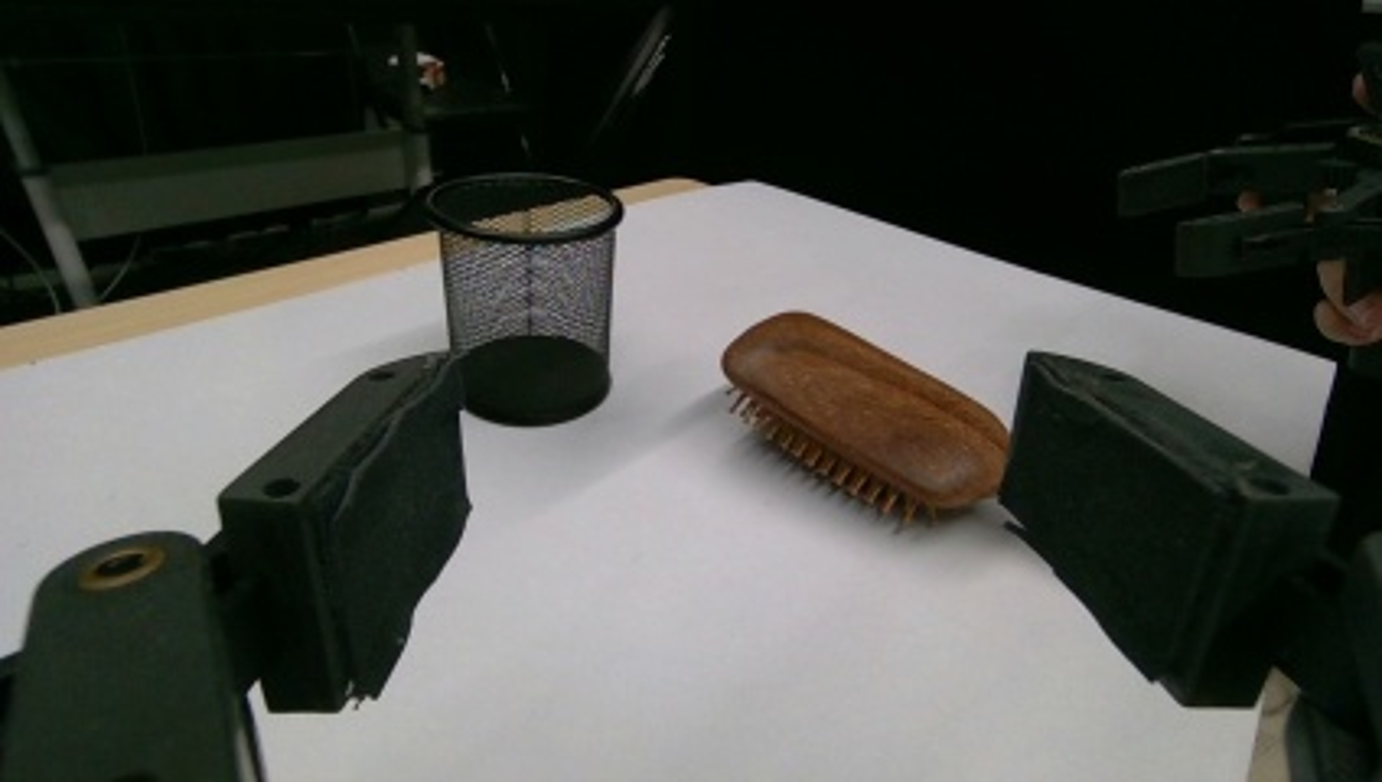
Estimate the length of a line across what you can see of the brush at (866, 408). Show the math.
True span ~ 6.7 cm
Opposite edges: (828, 480), (894, 357)
Span in the image = sqrt((894 - 828)**2 + (480 - 357)**2) = 140 px
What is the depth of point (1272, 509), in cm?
7.0
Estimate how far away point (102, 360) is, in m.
0.360
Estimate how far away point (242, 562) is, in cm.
6.9
